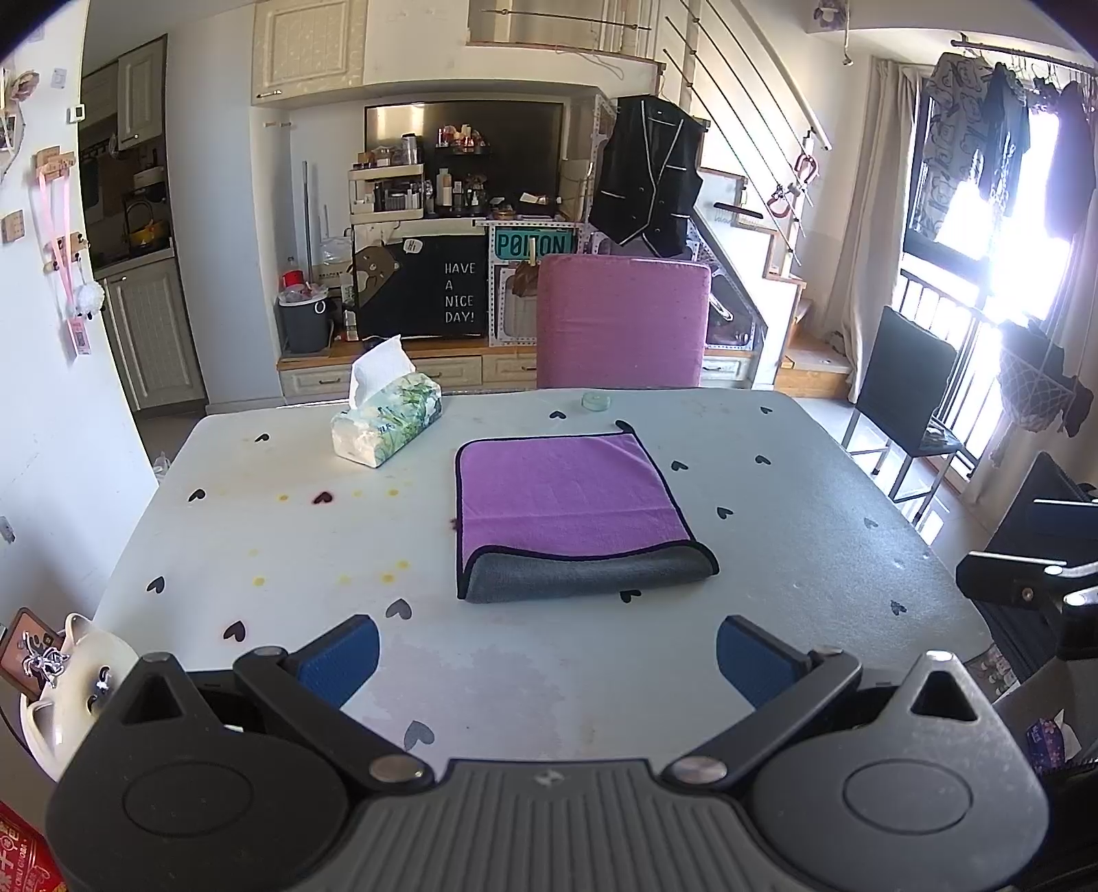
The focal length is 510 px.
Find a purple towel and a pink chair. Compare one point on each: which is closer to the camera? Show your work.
Purple towel: at (566, 497), depth ≈ 68.5 cm
Pink chair: at (621, 322), depth ≈ 204.7 cm
Comparison: 68.5 < 204.7
Closer: purple towel
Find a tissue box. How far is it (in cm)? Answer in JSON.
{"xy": [386, 418], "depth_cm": 70.6}
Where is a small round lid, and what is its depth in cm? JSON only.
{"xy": [593, 401], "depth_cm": 89.8}
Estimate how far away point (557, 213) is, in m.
2.194
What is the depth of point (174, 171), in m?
1.400
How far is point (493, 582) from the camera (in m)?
0.537
